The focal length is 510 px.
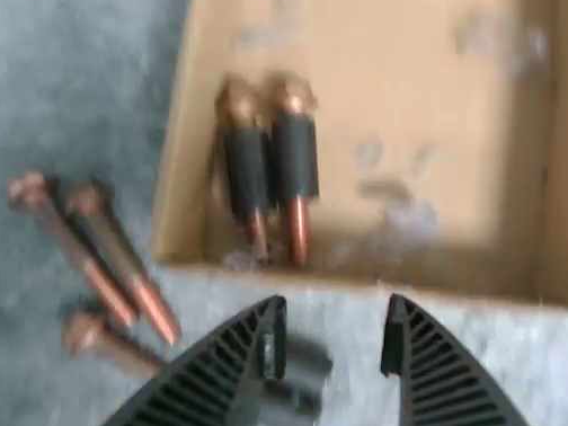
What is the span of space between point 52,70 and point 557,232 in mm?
222

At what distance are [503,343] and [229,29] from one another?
0.172 meters

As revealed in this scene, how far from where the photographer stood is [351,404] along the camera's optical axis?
0.204 metres

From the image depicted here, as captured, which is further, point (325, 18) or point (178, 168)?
point (325, 18)

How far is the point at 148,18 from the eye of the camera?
0.235m

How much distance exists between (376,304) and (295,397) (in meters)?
0.049

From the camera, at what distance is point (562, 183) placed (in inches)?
7.47

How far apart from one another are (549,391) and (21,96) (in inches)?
10.06

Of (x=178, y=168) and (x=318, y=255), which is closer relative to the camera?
(x=178, y=168)

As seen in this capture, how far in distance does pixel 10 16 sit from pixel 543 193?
246 mm

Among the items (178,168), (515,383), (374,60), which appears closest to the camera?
(178,168)

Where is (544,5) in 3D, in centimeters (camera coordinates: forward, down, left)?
(22.0, -9.3, -11.6)

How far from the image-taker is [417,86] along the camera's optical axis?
219 millimetres

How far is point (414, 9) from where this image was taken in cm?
22.5

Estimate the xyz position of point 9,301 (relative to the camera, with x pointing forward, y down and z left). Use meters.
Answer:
(0.218, 0.036, 0.112)

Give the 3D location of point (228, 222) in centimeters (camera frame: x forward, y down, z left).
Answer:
(21.3, 0.4, 2.3)

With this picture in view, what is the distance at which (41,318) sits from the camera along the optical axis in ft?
0.709

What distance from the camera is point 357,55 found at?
0.223 meters

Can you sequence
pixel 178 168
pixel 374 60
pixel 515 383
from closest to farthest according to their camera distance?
1. pixel 178 168
2. pixel 515 383
3. pixel 374 60

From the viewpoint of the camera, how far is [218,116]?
0.211 meters

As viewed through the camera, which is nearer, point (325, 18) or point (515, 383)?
point (515, 383)

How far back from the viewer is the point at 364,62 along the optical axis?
0.223 meters

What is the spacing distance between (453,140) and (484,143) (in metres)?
0.013
